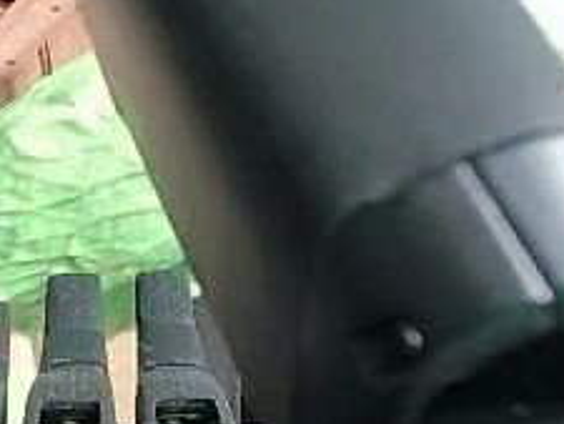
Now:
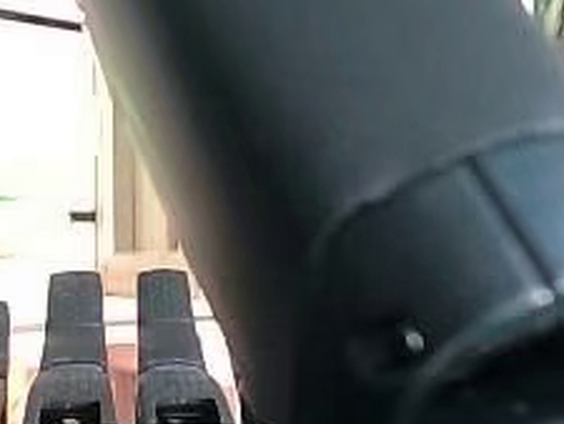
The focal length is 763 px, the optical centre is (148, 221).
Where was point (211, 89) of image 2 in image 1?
on the gripper
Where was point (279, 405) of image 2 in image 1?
on the gripper
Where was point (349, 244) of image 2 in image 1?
on the gripper
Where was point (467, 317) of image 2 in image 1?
on the gripper
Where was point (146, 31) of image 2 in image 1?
on the gripper
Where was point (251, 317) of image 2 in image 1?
on the gripper
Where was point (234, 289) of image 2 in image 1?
on the gripper
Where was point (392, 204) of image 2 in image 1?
on the gripper
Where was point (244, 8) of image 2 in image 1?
on the gripper
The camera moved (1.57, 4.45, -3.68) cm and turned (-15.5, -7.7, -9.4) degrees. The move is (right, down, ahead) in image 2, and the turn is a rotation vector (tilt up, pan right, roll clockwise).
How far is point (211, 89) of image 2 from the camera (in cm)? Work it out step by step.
Same point in image 1: it moves with the camera, so can't triangulate
Depth ≈ 6.5 cm
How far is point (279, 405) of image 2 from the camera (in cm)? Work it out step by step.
Same point in image 1: it moves with the camera, so can't triangulate
Depth ≈ 6.1 cm
